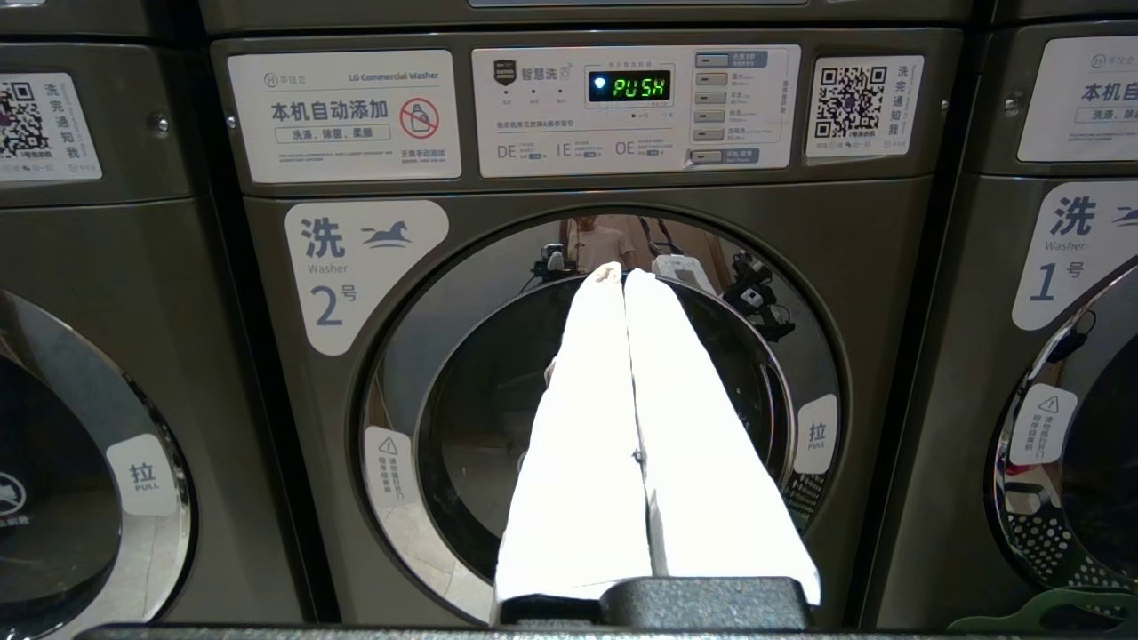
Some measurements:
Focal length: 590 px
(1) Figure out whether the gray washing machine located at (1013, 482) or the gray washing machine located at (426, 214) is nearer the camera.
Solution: The gray washing machine located at (426, 214)
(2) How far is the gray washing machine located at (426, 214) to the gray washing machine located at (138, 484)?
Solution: 46.5cm
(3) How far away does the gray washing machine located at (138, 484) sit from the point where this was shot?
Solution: 64.7cm
